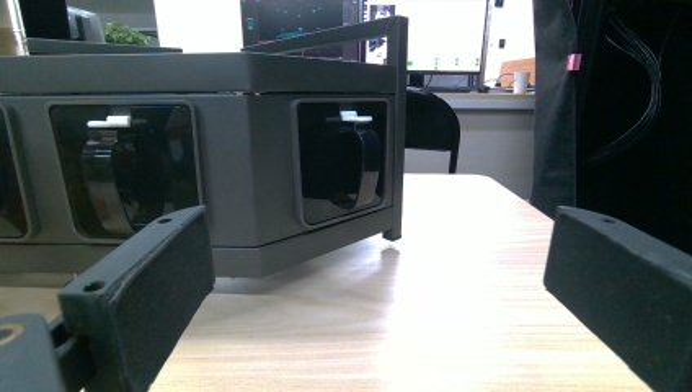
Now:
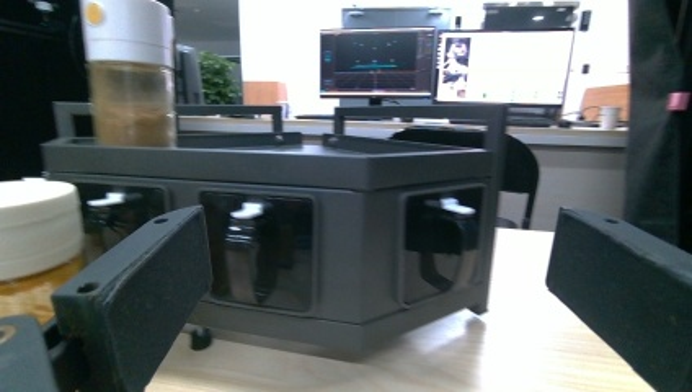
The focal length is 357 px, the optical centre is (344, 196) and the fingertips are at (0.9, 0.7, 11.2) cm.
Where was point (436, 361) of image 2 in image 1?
[348, 284]
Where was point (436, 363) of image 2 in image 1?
[348, 286]
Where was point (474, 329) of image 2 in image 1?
[387, 254]
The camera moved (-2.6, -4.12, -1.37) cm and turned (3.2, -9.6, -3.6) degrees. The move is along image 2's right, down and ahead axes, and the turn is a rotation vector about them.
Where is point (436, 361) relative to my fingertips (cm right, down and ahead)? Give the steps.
Same point in image 1: (348, 284)
Lens distortion: small
Without the rotation = (348, 284) rotated by (-3.2, 9.6, 3.6) degrees = (403, 309)
Shift in y = 309 - 361 = -52 px
Pixels from centre = 309 - 196 = 113 px
Depth = (focal length * move down - pixels from centre * move ahead) / shift = (357 * (-4.12) - 113 * (-1.37)) / (-52) = (-1470.84 - (-154.81)) / (-52) = -1316.03 / (-52) = 25.3 cm
Right of the camera ≈ 6.6 cm
Down from the camera ≈ 11.9 cm
Offset = (right, down, depth) - fingertips = (6.6, 11.9, 25.3) - (0.9, 0.7, 11.2) = (5.7, 11.2, 14.1) cm
If I closed now, would that point be between the fingertips? no
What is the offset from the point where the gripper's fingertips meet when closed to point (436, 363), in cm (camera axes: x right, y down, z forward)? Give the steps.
Same point in image 1: (348, 286)
Lens distortion: small
Without the rotation = (348, 286) rotated by (-3.2, 9.6, 3.6) degrees = (402, 311)
Shift in y = 311 - 363 = -52 px
Pixels from centre = 311 - 196 = 115 px
Depth = (focal length * move down - pixels from centre * move ahead) / shift = (357 * (-4.12) - 115 * (-1.37)) / (-52) = (-1470.84 - (-157.55)) / (-52) = -1313.29 / (-52) = 25.3 cm
Right of the camera = (x - centre x) * depth / focal length = (436 - 344) * 25.3 / 357 = 6.5 cm
Down from the camera = (y - centre y) * depth / focal length = (363 - 196) * 25.3 / 357 = 11.8 cm
Offset = (right, down, depth) - fingertips = (6.5, 11.8, 25.3) - (0.9, 0.7, 11.2) = (5.6, 11.1, 14.1) cm
If I closed now, would that point be between the fingertips? no
